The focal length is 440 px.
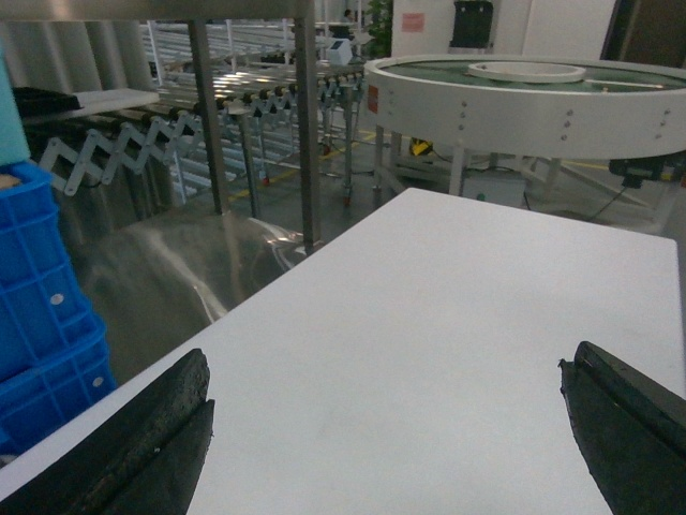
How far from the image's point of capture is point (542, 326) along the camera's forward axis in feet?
1.724

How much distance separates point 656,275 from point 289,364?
54.3 cm

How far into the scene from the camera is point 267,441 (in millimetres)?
381

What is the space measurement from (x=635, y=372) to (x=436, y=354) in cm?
39.8

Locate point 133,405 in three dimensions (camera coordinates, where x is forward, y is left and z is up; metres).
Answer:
(0.083, 0.042, -0.026)

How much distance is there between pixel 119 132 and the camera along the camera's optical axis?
4.435 feet

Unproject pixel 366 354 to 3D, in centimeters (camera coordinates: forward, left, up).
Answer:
(48.1, -1.4, -9.6)

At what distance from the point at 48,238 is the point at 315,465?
0.997 ft

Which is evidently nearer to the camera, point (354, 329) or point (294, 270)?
point (354, 329)

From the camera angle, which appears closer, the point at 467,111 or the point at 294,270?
the point at 294,270

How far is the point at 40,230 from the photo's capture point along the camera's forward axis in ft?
1.214

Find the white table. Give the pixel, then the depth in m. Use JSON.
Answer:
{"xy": [450, 311], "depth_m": 0.552}

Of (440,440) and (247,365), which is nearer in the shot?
(440,440)

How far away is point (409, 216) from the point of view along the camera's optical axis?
807 mm

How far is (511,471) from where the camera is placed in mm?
355

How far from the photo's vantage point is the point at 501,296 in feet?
1.910

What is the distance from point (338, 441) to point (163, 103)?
162.4 centimetres

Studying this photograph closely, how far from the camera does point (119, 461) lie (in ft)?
0.223
